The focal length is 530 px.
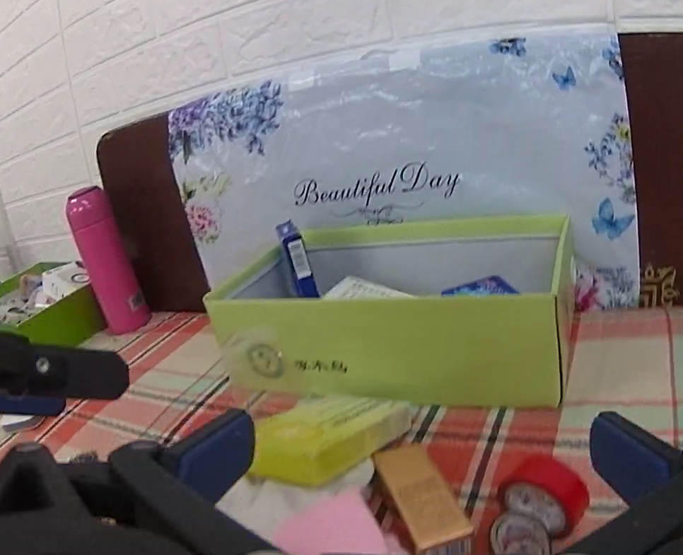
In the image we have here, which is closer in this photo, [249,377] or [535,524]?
[535,524]

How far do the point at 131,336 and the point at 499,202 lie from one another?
48.4 cm

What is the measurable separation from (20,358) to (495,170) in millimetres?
398

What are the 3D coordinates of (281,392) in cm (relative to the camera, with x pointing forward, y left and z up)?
(43.6, 5.2, -9.6)

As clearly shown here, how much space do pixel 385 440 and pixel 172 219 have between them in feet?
1.426

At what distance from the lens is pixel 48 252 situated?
850mm

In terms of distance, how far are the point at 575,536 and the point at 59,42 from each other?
2.783 feet

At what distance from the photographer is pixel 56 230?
81.1cm

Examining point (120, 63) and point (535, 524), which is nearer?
point (535, 524)

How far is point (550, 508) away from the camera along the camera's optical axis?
0.232 meters

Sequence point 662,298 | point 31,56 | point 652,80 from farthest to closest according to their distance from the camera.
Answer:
point 31,56 → point 662,298 → point 652,80

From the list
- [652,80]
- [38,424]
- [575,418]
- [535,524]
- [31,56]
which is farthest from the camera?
[31,56]

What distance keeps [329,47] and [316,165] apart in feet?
0.395

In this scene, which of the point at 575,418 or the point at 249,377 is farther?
the point at 249,377

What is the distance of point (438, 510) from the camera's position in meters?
0.255

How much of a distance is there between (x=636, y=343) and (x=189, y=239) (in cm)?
51.1

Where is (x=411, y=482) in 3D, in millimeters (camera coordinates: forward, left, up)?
(280, -37, -116)

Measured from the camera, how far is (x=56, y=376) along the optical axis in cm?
16.6

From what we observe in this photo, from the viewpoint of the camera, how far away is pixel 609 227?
0.415 metres

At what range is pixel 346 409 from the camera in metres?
0.338

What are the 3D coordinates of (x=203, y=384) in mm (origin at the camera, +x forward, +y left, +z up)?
(486, 134, -100)

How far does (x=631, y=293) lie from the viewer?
428 millimetres

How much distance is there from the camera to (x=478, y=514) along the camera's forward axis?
0.273 meters
